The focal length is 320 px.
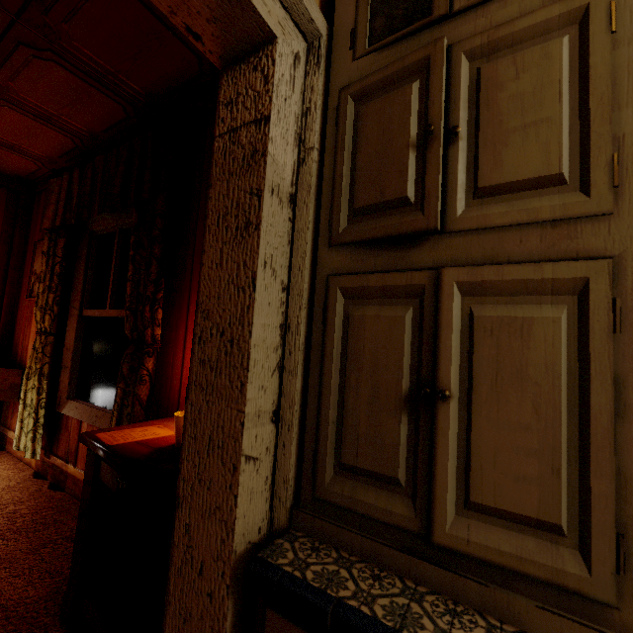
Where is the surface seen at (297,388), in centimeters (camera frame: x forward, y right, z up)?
(88, -5, -20)

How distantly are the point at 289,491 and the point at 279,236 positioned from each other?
69cm

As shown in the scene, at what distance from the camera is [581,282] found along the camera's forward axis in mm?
596

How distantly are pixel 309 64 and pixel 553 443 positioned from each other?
118cm

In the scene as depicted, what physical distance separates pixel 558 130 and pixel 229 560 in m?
1.18

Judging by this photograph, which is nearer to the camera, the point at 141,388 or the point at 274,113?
the point at 274,113

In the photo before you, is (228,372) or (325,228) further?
(325,228)

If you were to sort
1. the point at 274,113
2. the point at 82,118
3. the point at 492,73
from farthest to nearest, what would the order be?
the point at 82,118 → the point at 274,113 → the point at 492,73

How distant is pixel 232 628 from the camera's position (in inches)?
29.1

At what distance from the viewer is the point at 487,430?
636 mm

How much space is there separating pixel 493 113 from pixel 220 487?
1082 mm

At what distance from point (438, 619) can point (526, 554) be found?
0.20 m

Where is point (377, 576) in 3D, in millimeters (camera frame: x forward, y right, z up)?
(690, 133, -566)

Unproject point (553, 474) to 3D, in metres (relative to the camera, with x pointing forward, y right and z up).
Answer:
(0.58, 0.43, -0.29)

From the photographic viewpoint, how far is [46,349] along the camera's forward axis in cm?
268

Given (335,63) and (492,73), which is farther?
(335,63)

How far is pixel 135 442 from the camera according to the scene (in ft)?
4.54

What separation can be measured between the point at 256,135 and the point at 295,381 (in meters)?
0.68

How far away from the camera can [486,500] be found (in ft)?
2.05

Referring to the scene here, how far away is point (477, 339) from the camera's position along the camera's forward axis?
66 cm

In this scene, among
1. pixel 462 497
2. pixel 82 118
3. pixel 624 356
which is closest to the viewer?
pixel 624 356

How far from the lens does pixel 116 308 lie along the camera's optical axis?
252cm

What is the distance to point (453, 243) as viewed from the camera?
0.73 m
